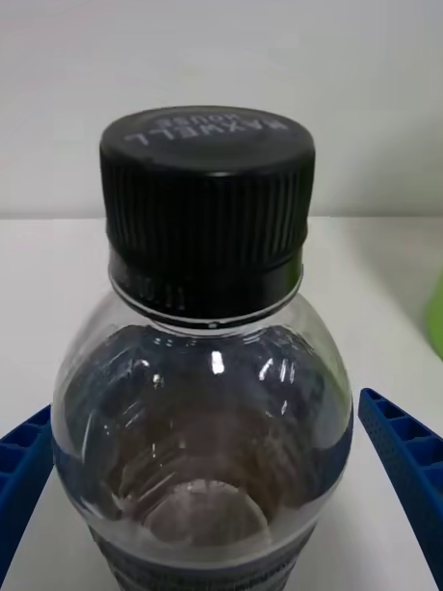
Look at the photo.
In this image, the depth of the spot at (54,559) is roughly 0.166 m.
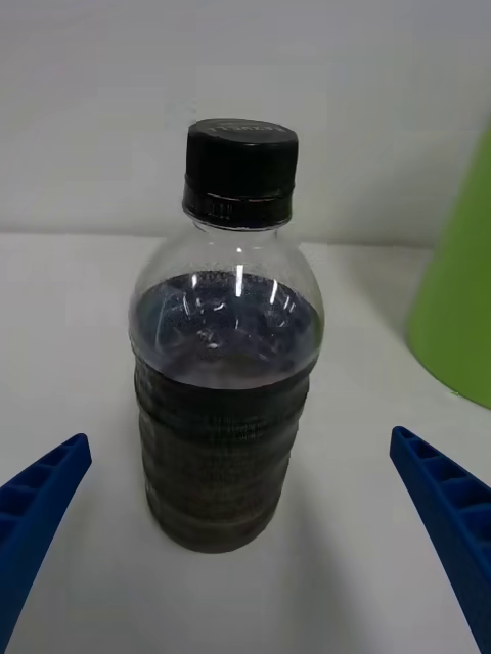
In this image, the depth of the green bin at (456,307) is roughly 0.281 m.
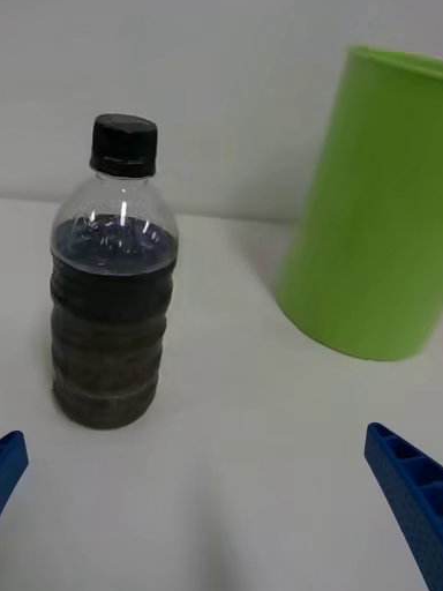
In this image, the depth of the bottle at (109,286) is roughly 0.228 m.
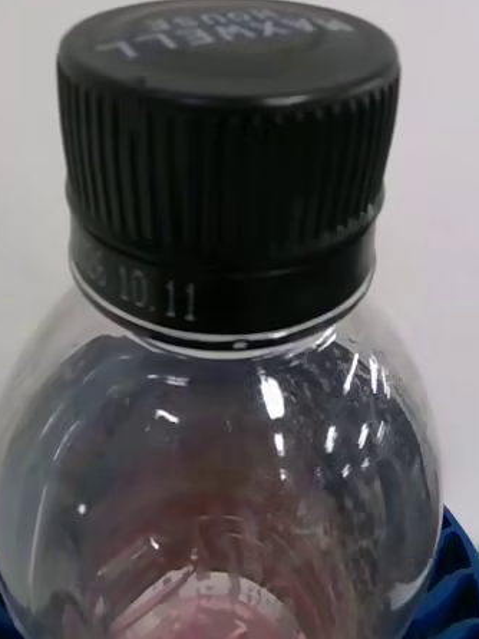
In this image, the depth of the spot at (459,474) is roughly 0.398 m.
